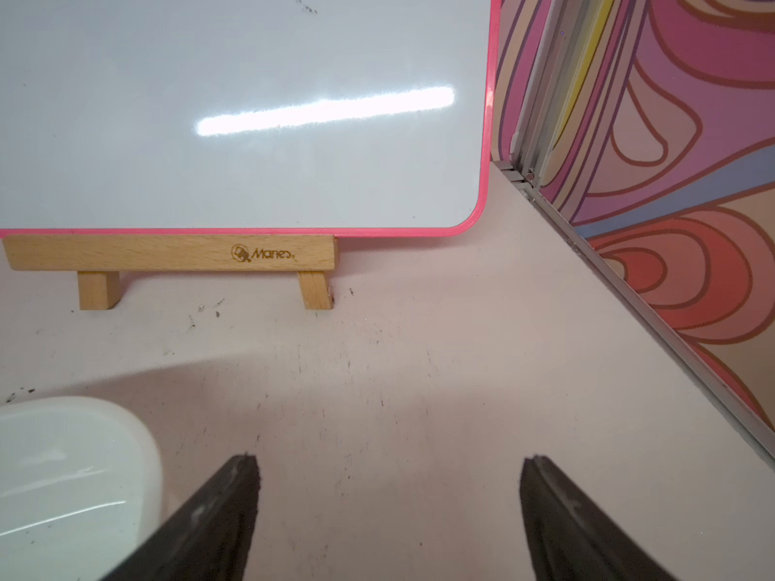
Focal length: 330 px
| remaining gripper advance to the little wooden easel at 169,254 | 0.118 metres. |
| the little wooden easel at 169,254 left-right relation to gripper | Left. |
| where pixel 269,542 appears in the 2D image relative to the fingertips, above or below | Below. |
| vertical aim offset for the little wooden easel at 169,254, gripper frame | Up 0.019 metres. |
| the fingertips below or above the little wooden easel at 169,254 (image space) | Below. |
